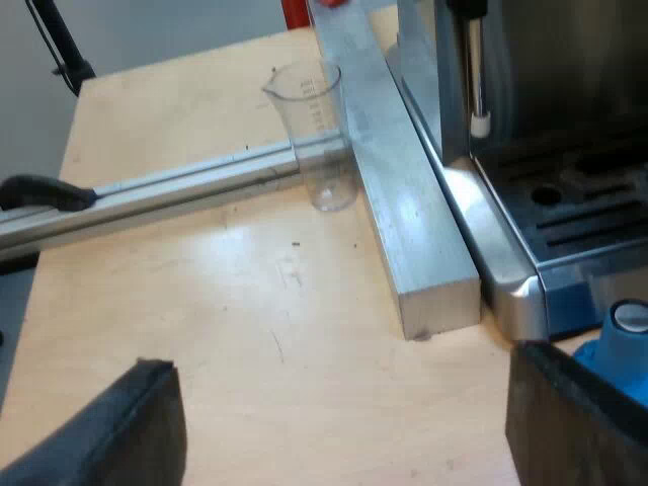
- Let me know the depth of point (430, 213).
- About 411 millimeters.
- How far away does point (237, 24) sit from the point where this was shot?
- About 1172 millimeters.
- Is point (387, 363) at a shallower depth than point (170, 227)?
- Yes.
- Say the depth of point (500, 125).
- About 421 millimeters.
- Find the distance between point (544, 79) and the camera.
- About 401 millimeters.
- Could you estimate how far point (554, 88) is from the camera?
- About 408 millimeters.
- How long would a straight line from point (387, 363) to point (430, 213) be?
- About 104 millimeters.
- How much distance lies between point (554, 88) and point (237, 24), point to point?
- About 895 millimeters.
